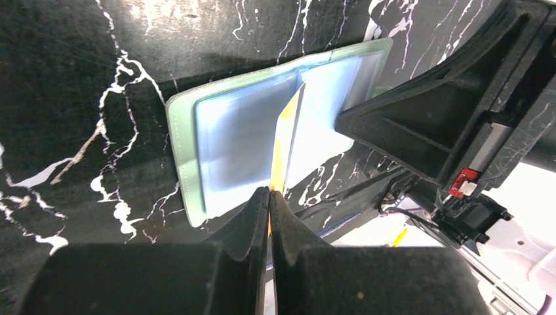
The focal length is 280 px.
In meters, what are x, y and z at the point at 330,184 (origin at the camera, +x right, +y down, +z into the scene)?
(0.063, 0.026, 0.307)

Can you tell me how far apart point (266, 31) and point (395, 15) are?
0.343 feet

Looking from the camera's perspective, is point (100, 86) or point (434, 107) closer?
point (100, 86)

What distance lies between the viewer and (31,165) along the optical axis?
11.2 centimetres

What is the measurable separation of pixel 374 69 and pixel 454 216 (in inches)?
13.82

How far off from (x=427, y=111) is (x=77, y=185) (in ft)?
0.63

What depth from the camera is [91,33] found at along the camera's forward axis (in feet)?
0.31

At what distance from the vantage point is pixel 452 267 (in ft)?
0.10

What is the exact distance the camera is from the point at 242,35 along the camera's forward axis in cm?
13.0

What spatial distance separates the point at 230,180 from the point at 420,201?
0.42 metres

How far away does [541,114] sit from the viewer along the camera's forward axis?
0.417 ft

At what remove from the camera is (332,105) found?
19.8 centimetres

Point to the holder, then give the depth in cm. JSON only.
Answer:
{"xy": [226, 141], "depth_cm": 16.1}

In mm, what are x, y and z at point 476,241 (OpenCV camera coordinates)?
(293, 116, 404)

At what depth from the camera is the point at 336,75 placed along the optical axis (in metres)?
0.18

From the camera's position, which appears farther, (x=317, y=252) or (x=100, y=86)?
(x=100, y=86)

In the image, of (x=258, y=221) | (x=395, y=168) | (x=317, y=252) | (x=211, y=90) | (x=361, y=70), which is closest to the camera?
(x=317, y=252)

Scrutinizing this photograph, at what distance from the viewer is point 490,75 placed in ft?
0.47
